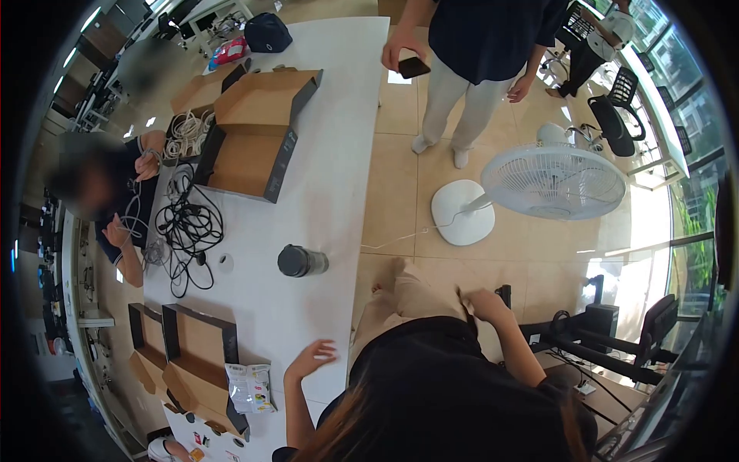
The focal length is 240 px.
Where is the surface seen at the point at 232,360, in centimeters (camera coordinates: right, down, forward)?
(-45.5, 42.0, 57.0)

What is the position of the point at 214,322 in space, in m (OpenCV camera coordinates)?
(-0.549, 0.319, 0.630)

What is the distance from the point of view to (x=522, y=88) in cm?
68.3

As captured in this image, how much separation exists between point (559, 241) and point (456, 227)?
87.6 centimetres

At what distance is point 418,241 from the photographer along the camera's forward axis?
1372 millimetres

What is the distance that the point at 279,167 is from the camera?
63.0 cm

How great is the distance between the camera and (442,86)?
34.63 inches

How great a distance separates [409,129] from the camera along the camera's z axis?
1.507 m

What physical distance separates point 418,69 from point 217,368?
1.118m

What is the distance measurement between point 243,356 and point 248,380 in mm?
106

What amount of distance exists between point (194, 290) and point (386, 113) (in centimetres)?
163.5

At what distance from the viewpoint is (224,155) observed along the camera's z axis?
0.708 m

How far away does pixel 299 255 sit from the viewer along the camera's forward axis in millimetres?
435

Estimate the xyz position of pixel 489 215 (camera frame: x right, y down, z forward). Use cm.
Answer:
(71.3, -9.0, 133.9)

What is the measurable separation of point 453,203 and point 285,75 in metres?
1.102

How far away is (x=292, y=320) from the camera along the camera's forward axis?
0.615m

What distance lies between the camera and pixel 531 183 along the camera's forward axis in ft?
1.644

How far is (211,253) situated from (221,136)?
44.5 cm
